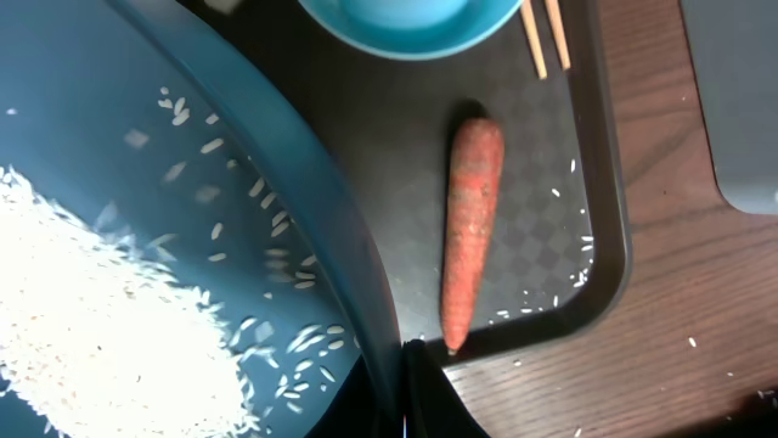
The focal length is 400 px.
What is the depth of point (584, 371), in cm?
24.8
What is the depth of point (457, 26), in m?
0.185
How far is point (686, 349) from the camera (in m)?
0.249
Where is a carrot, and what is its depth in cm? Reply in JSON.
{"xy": [479, 145], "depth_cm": 19.7}
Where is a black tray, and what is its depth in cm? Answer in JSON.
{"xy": [382, 107], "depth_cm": 21.5}
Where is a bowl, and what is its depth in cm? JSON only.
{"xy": [401, 29], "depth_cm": 19.8}
